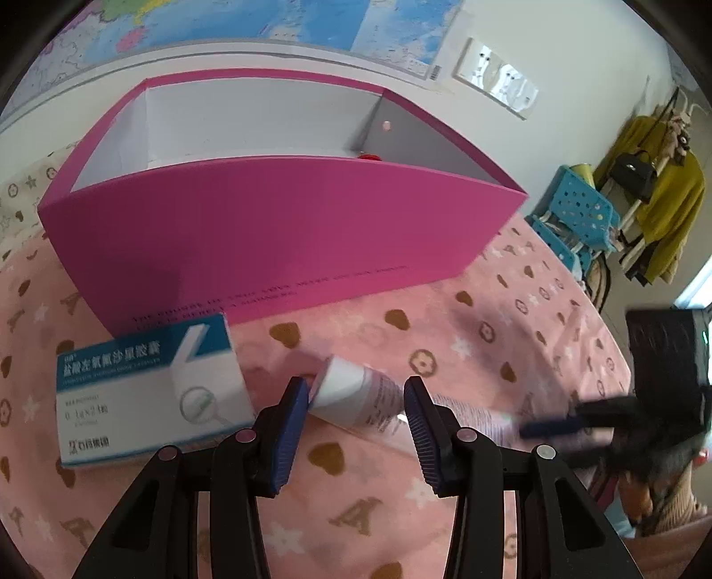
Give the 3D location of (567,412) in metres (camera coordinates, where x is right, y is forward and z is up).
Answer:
(0.197, 0.190, -0.093)

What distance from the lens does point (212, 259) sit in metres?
0.10

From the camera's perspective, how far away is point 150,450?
0.09 m

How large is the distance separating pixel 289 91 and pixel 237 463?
334mm

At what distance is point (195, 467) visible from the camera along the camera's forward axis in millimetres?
62

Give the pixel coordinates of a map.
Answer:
(248, 18)

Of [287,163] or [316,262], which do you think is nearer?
[287,163]

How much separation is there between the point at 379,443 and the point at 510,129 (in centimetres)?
62.8

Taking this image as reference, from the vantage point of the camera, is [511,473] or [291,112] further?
[291,112]

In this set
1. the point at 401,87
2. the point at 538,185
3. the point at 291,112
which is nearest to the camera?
the point at 291,112

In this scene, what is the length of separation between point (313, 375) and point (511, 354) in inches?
6.61

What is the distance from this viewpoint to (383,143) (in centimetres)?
30.1

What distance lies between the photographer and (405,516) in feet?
0.38

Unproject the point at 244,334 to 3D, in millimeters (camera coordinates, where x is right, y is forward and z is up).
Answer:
(-67, 154, -13)

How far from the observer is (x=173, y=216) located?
0.252ft

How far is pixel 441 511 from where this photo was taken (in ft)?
0.40

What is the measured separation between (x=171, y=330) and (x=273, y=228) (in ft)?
0.26

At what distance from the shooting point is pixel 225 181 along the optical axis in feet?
0.25
